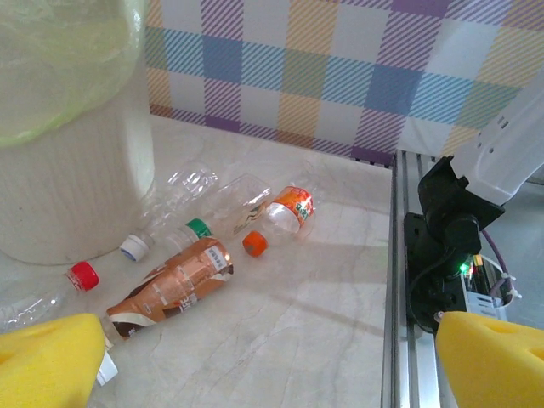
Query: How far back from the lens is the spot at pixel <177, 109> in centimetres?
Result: about 80.3 centimetres
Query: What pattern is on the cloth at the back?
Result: It has a multicoloured checked pattern with striped and solid squares.
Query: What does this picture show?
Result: Several plastic bottles lie on a pale marbled surface beside a lined bin, with yellow gripper fingers at the lower edges.
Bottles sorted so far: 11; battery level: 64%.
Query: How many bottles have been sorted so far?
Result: 11 bottles have been sorted so far.
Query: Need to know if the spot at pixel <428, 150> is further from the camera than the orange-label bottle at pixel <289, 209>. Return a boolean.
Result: true
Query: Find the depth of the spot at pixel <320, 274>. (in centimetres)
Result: about 43.8 centimetres
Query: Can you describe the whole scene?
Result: A group of plastic bottles with different coloured caps lies on a light, marbled tabletop next to a pale bin with a greenish see-through liner. A checked cloth hangs behind them, and a metal rail and some black and white equipment are on the right. Yellow gripper fingers poke in from the bottom corners.
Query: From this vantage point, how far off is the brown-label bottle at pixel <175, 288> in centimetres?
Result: about 34.5 centimetres
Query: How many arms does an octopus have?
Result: An octopus has eight arms.
